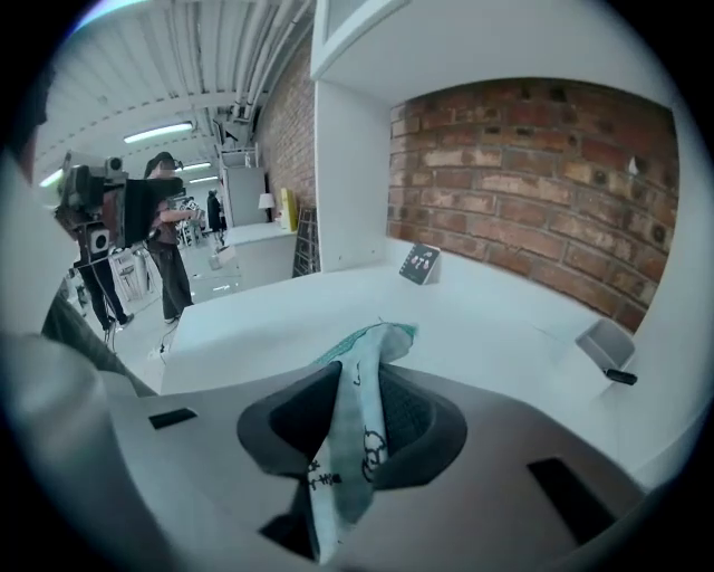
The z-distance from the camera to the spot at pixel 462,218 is sixteen inches.
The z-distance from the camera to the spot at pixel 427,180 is seventeen inches.
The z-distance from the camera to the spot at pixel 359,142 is fifteen inches.
